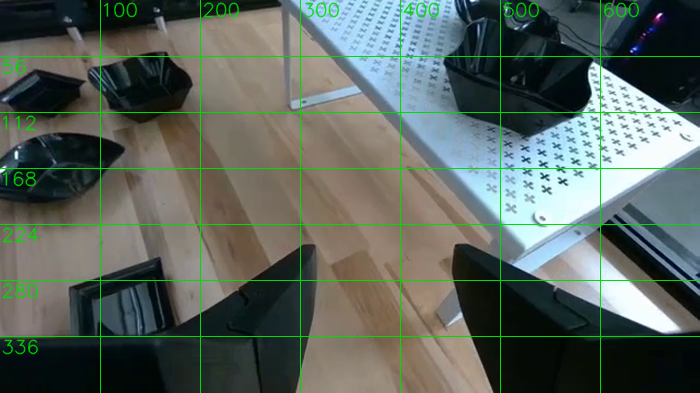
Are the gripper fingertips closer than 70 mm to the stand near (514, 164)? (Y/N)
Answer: N
